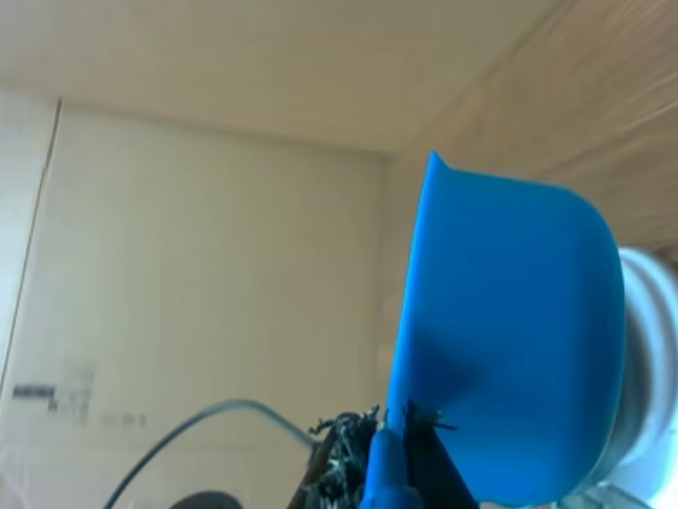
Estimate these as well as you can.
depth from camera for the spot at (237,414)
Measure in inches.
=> approx. 45.2 inches
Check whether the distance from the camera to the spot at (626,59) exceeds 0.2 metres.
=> yep
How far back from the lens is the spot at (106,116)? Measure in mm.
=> approx. 1123 millimetres
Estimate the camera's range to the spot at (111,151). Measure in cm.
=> approx. 112.2 centimetres
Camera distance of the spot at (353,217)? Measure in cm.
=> approx. 119.3 centimetres
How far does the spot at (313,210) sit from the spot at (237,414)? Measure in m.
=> approx. 0.436 metres
